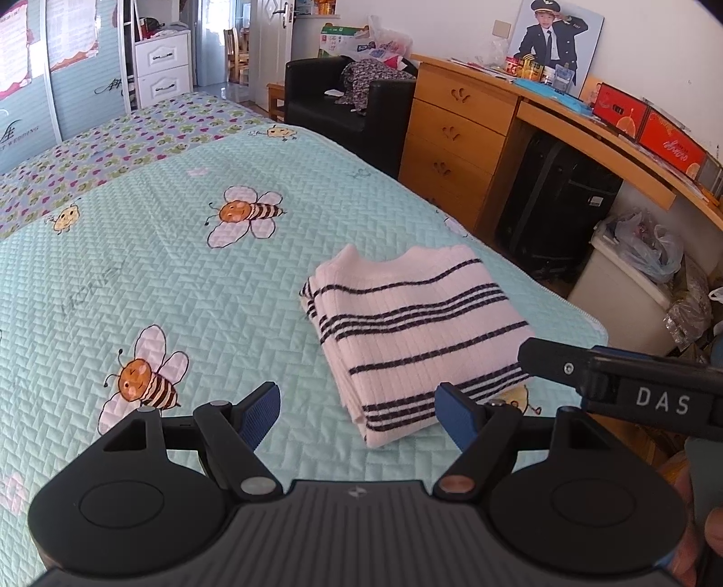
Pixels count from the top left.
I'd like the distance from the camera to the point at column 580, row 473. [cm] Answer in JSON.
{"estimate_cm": 5.3}
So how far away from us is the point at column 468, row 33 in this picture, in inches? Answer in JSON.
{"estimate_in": 45.2}
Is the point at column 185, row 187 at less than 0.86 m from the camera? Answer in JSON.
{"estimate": true}
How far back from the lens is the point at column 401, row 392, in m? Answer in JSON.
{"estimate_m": 0.267}
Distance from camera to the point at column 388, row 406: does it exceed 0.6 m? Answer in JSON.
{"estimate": false}
